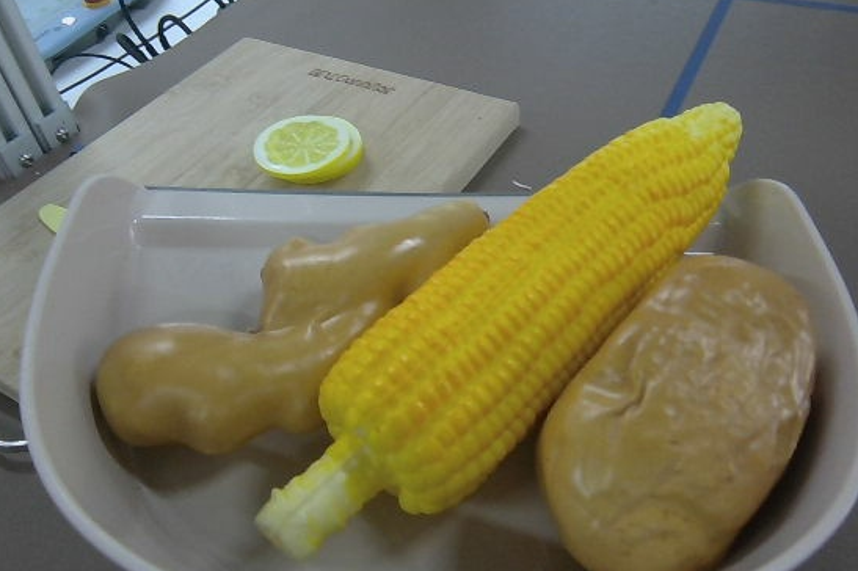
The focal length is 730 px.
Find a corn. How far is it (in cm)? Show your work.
Position in the image: (436, 392)
Opposite edges: (441, 268), (566, 383)
Size in pixels = sqrt((566 - 441)^2 + (383 - 268)^2) = 170 px
True size: about 4.7 cm
Distance from the camera = focal length * true size / size in pixels = 730 * 4.7 / 170 = 20.2 cm
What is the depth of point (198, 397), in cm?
19.9
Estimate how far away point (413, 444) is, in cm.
18.2
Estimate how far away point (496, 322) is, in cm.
19.2
